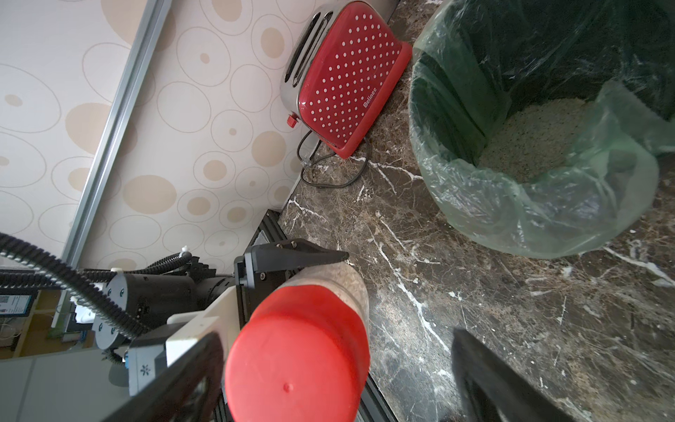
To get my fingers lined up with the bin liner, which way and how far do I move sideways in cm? Right: 18.8 cm
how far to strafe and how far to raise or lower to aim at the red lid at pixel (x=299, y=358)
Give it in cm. Left: 1.7 cm / down: 1.4 cm
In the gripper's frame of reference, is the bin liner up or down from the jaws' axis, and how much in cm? Up: 11.5 cm
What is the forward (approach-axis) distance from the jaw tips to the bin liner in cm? 25.0 cm
